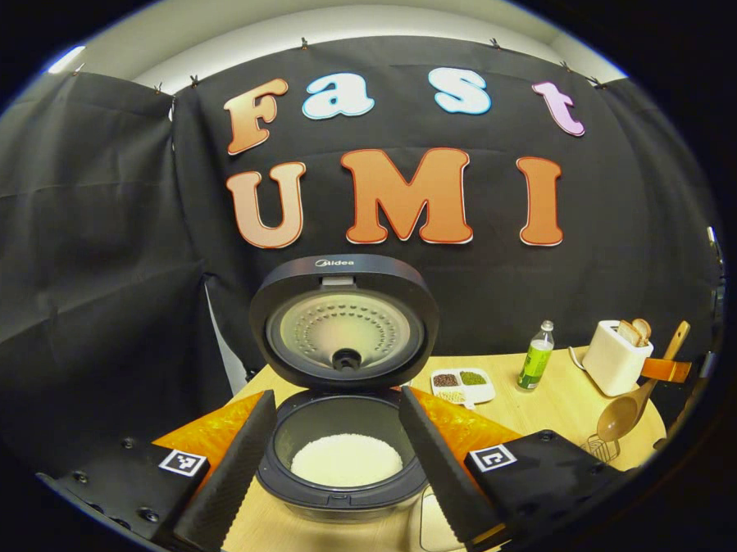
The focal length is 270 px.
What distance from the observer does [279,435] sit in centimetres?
28.6

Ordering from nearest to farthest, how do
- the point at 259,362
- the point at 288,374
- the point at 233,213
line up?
the point at 288,374 → the point at 233,213 → the point at 259,362

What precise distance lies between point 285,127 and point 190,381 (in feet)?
3.778

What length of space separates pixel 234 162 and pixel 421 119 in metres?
0.673

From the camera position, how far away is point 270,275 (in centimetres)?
27.9

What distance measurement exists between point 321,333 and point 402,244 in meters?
0.481

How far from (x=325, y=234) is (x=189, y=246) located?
588mm

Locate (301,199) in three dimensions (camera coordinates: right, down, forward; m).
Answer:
(-0.206, -0.277, 0.777)

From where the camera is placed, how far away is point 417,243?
0.734 m

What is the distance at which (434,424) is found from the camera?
100mm

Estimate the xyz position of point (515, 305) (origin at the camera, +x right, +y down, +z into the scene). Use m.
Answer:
(0.449, 0.094, 0.704)

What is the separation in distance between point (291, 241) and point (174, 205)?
53.8 centimetres

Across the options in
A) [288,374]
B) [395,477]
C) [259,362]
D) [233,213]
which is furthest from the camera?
[259,362]

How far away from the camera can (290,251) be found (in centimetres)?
83.5

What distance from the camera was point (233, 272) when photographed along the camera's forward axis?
96.6 centimetres

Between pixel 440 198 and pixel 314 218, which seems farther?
pixel 314 218

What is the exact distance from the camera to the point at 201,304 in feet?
3.001

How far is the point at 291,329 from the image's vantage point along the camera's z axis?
0.321 meters

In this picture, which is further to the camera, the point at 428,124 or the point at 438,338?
the point at 438,338

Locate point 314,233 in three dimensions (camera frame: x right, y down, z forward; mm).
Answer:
(-167, -151, 799)

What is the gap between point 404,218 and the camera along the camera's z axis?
2.364 ft

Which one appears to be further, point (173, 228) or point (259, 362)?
point (259, 362)

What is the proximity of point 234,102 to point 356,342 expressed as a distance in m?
1.086
